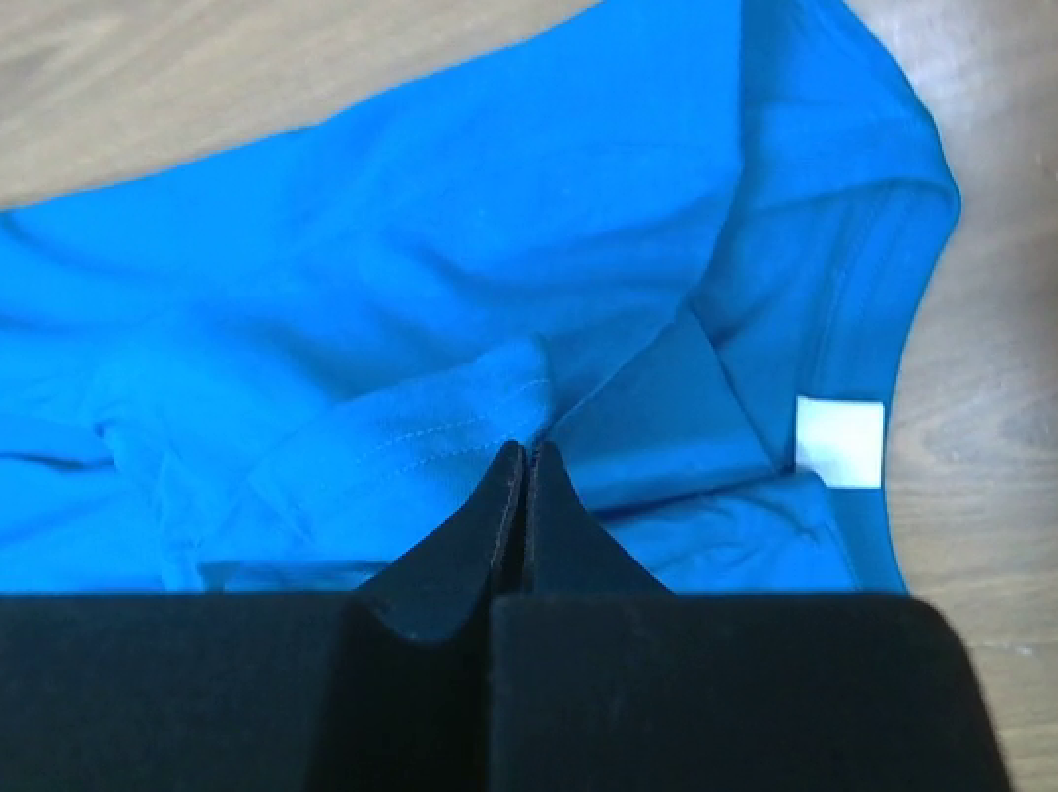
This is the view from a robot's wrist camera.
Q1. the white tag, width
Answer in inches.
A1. Roughly 0.9 inches.

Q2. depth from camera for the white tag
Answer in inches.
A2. Roughly 8.6 inches.

